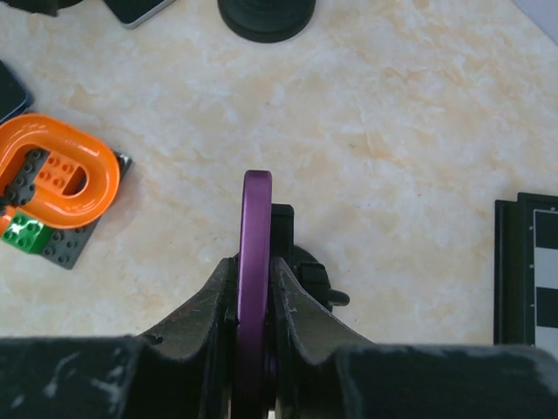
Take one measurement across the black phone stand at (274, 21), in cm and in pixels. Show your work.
Real size ≈ 9.3 cm
Endpoints: (224, 21), (308, 21)
Apparent size = 308 − 224 = 84 px
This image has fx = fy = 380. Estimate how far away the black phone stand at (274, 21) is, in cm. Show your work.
Distance from the camera = focal length × real size ÷ apparent size = 380 × 9.3 ÷ 84 = 42.1 cm
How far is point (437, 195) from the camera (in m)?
0.393
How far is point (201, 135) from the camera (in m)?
0.402
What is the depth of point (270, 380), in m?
0.096
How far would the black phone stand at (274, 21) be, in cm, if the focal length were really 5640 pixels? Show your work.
Distance from the camera = focal length × real size ÷ apparent size = 5640 × 9.3 ÷ 84 = 624.4 cm
